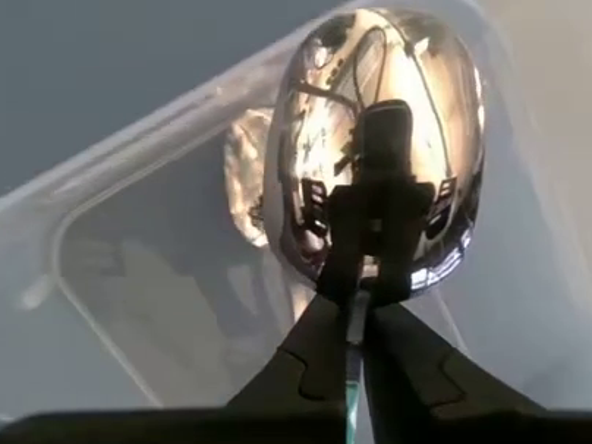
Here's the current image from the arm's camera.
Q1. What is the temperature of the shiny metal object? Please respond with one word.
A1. Unknown

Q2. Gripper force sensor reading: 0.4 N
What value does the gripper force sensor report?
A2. The gripper force sensor reports 0.4 N.

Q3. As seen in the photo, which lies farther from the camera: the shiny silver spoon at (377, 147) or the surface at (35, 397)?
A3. surface at (35, 397)

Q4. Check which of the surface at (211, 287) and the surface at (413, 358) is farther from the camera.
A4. surface at (211, 287)

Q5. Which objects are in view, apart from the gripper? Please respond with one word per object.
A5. Spoon, container

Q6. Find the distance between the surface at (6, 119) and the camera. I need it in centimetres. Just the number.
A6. 15.8

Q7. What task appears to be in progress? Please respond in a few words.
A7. Moving a spoon over a plastic container

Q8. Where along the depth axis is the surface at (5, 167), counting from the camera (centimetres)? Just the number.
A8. 16.0

